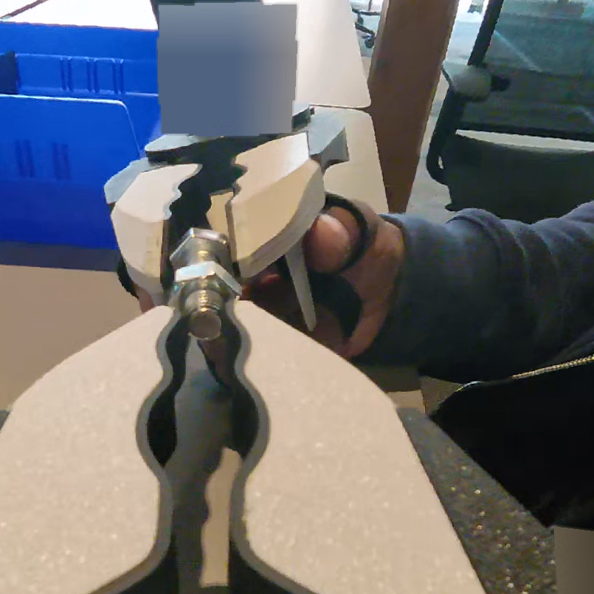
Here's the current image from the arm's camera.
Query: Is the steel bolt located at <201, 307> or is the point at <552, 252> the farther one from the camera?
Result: The point at <552, 252>
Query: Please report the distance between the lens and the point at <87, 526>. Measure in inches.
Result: 2.7 inches
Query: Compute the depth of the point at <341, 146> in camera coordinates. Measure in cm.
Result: 22.0 centimetres
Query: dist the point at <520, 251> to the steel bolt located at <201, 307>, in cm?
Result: 25.2 centimetres
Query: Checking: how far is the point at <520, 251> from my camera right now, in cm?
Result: 35.0 centimetres
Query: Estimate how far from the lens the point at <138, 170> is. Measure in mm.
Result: 245 millimetres
